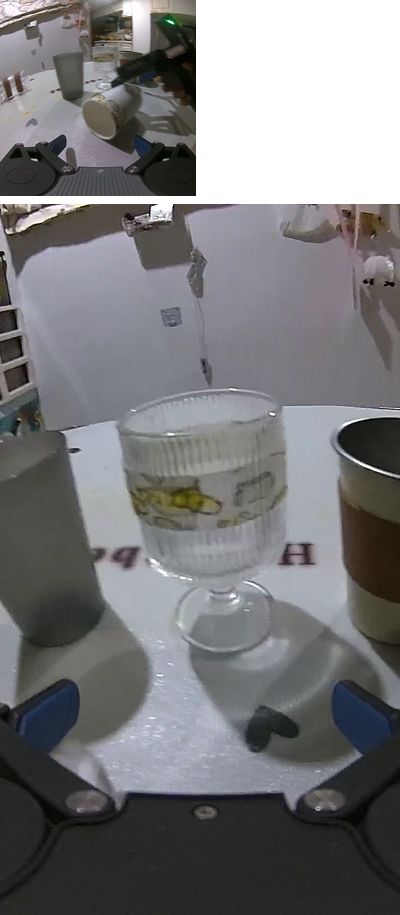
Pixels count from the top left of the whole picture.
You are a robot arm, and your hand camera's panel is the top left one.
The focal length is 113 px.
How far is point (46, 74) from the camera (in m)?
0.513
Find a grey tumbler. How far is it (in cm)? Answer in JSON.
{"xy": [70, 75], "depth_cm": 23.8}
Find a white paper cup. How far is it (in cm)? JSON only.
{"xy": [112, 111], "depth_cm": 13.0}
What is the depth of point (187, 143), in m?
0.145
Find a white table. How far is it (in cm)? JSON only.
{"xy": [40, 120], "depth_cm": 21.0}
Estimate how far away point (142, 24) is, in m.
1.449
